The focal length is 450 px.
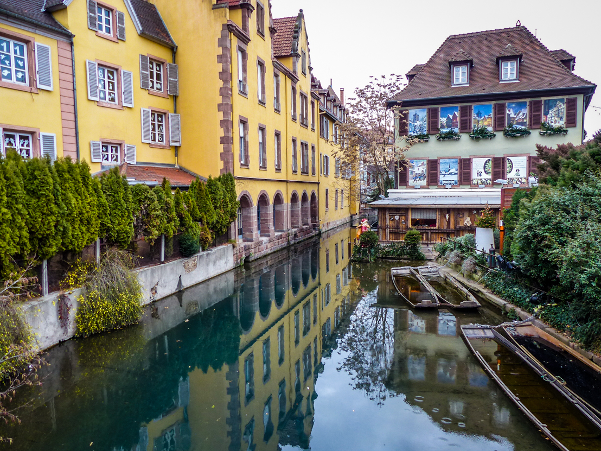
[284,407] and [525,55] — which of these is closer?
[284,407]

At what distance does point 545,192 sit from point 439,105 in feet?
52.9

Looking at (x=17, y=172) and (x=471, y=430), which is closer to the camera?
(x=471, y=430)

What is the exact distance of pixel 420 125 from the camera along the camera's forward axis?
86.1 feet

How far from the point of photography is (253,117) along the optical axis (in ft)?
73.6

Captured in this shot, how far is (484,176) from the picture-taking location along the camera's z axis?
25.6 metres

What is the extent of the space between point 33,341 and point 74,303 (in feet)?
4.66

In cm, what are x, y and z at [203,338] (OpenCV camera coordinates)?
(-238, 275, 1089)

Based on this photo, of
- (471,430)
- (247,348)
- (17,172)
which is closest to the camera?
(471,430)

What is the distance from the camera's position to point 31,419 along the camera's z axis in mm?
6848

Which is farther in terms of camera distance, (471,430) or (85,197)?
(85,197)

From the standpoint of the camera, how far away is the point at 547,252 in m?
9.96

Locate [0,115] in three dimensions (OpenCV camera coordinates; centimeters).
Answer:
(-910, -333, 1355)

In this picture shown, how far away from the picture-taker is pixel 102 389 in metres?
7.99

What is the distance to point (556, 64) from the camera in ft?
81.8

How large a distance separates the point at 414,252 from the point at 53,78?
654 inches

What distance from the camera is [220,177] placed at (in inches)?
732

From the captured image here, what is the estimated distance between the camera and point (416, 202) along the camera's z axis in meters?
23.9

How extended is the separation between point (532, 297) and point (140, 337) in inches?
385

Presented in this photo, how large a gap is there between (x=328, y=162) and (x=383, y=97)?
1268 centimetres

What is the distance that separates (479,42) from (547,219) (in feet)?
69.4

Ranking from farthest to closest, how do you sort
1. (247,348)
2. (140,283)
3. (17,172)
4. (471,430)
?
(140,283), (247,348), (17,172), (471,430)

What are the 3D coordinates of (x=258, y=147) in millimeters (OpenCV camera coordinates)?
(-2180, -4023, 23156)
